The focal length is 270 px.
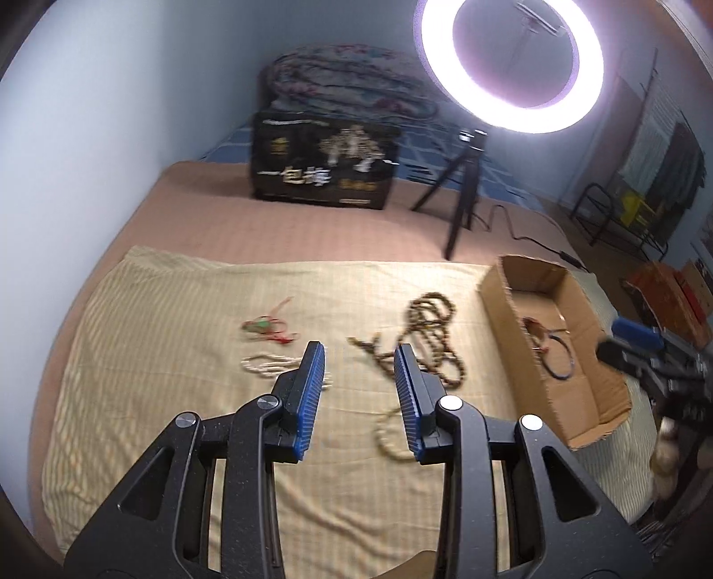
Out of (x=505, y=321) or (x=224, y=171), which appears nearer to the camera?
(x=505, y=321)

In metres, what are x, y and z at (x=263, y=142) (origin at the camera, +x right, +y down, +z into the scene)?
(-0.144, -0.212, 0.363)

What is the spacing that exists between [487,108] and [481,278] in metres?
0.249

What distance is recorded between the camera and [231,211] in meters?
0.392

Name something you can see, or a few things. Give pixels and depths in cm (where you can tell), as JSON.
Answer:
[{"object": "black tripod", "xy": [465, 196], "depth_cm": 37.4}, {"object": "folded quilt", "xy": [348, 80], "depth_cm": 84.6}, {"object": "long brown bead necklace", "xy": [435, 339]}, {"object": "open cardboard box", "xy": [504, 312], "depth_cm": 28.4}, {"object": "yellow striped cloth", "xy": [178, 401], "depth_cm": 19.5}, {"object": "tan bead strand", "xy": [388, 439]}]

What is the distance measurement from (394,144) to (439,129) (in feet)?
2.965

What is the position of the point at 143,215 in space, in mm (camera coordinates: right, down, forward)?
(-358, -109, 348)

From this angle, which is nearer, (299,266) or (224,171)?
(299,266)

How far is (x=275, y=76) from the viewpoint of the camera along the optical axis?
0.788 m

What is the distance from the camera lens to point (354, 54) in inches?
30.17

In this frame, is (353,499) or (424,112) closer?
(353,499)

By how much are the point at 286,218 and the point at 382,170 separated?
0.167 m

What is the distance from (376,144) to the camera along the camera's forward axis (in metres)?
0.386

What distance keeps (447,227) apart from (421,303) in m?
0.209

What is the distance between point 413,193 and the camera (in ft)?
1.747

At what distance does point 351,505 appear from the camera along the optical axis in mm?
169

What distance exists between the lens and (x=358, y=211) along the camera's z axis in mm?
449

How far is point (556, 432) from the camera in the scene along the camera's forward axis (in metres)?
0.172
